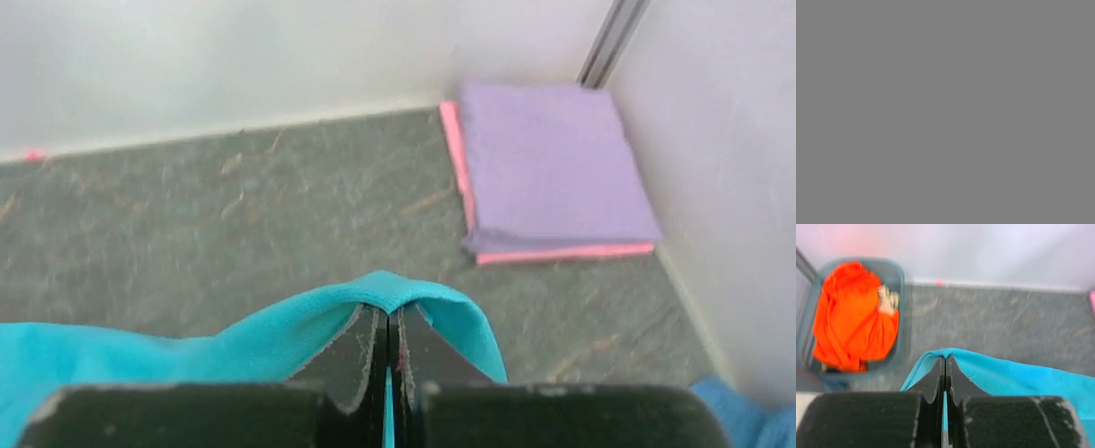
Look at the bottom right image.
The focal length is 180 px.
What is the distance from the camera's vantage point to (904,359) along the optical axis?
0.521 metres

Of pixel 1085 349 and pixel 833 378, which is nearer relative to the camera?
pixel 833 378

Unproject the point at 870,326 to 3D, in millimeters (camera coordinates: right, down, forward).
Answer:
(-206, -26, 483)

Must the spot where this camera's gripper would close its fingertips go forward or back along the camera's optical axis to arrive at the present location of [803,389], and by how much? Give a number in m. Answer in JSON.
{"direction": "forward", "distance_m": 0.189}

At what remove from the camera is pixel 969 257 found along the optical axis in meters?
0.545

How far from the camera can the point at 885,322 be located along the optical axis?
1.614 feet

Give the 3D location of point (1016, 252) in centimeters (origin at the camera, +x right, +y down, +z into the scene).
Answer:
(19.9, -24.6, 52.7)

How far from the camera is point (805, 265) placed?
0.544 m

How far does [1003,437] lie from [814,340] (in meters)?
0.574

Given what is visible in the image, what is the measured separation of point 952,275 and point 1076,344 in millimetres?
464

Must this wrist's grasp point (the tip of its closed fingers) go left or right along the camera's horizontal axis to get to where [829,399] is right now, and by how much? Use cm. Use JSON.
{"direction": "left", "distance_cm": 2.0}

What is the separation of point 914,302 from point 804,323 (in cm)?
29.8

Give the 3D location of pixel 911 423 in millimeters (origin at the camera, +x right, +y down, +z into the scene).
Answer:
(-7, 15, 32)

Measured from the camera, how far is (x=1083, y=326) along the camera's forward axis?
2.030ft

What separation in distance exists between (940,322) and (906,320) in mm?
107

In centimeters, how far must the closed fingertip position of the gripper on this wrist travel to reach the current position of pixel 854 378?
38.9

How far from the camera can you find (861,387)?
48.2cm

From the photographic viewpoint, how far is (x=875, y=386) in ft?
1.591

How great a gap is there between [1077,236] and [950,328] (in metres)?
0.424

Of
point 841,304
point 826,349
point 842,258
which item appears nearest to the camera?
point 826,349

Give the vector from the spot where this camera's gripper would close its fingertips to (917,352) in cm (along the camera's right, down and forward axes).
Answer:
(-8.8, 2.6, 38.4)

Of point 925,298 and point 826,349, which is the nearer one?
point 826,349

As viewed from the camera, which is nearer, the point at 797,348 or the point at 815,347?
the point at 797,348

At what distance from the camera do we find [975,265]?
0.574m

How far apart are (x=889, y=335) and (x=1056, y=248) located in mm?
528

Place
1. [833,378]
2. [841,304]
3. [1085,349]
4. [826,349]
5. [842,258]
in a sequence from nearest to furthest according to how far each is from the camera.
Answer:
[833,378]
[826,349]
[841,304]
[842,258]
[1085,349]

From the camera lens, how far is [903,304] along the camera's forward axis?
1.728 ft
